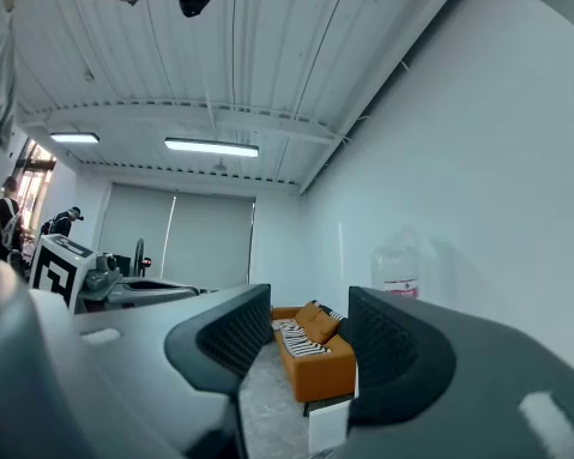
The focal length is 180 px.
- Can you tell if the point at x=204, y=146 is closer to the camera than the point at x=303, y=364?
- No.
- Do you think the point at x=236, y=159 or the point at x=410, y=61 is closer to the camera?
- The point at x=410, y=61.
- Do you think the point at x=252, y=205 or the point at x=192, y=107 is closer to the camera?
- The point at x=192, y=107.
- I'm checking: the point at x=328, y=139 further than 15 feet from the camera?
- No.
- What's the spatial distance between the point at x=236, y=159 and the point at x=192, y=107?
- Approx. 4.1 feet.
- need distance the point at x=410, y=61 to the point at x=252, y=205
- Approx. 11.5 feet.
